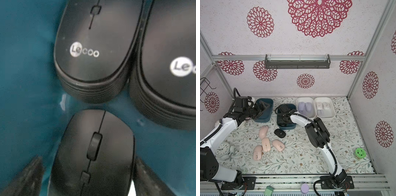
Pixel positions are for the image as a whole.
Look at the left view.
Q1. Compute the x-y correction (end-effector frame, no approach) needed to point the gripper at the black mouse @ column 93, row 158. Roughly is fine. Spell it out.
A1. right zero centimetres and up one centimetre

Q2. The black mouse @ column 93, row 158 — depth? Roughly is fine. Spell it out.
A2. nine centimetres

